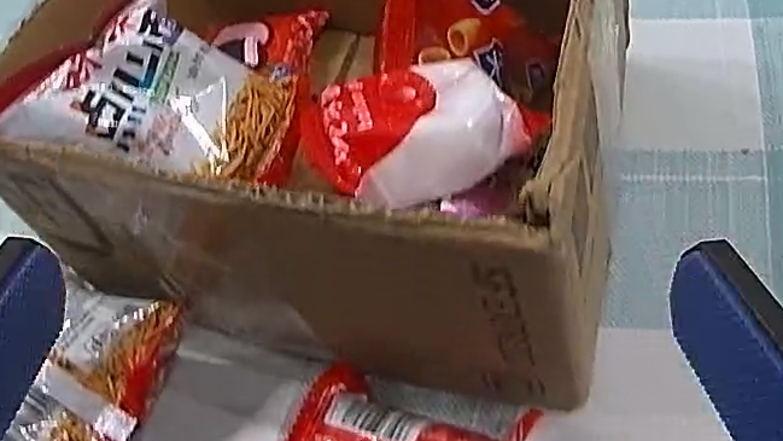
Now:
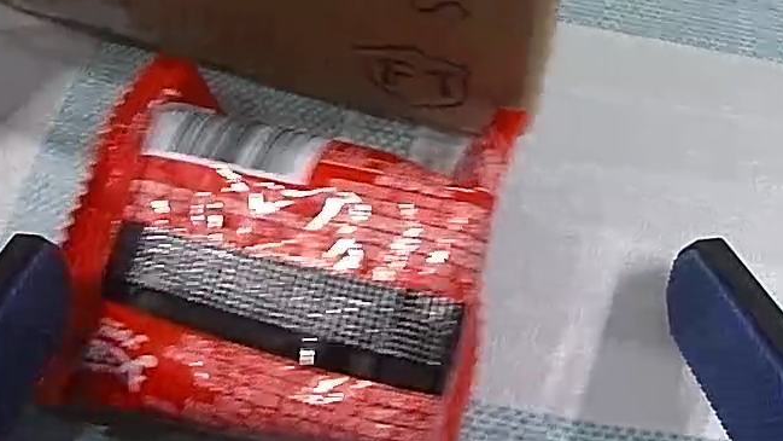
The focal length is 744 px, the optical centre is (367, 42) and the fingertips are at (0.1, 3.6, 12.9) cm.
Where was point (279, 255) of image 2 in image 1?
out of view
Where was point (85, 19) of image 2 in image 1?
[301, 353]
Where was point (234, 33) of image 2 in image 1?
[388, 359]
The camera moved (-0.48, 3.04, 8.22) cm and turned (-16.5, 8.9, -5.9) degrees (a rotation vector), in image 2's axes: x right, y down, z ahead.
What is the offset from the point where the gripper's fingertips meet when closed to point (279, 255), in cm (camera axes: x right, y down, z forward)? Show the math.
Match in image 1: out of view, so can't triangulate
Depth by eye: about 9.6 cm
Right of the camera = (x - centre x) * depth / focal length = (279 - 367) * 9.6 / 744 = -1.1 cm
Down from the camera = (y - centre y) * depth / focal length = (255 - 42) * 9.6 / 744 = 2.7 cm
Offset = (right, down, depth) - fingertips = (-1.1, 2.7, 9.6) - (0.1, 3.6, 12.9) = (-1.2, -0.9, -3.3) cm
Between the fingers? maybe
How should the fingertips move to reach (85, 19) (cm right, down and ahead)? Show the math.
Match in image 1: (301, 353)
Lens distortion: too large to triangulate
Depth by eye: about 13.3 cm
Right of the camera: about -5.3 cm
Down from the camera: about -0.4 cm
Offset = (right, down, depth) - fingertips = (-5.3, -0.4, 13.3) - (0.1, 3.6, 12.9) = (-5.4, -4.0, 0.4) cm
Between the fingers? no
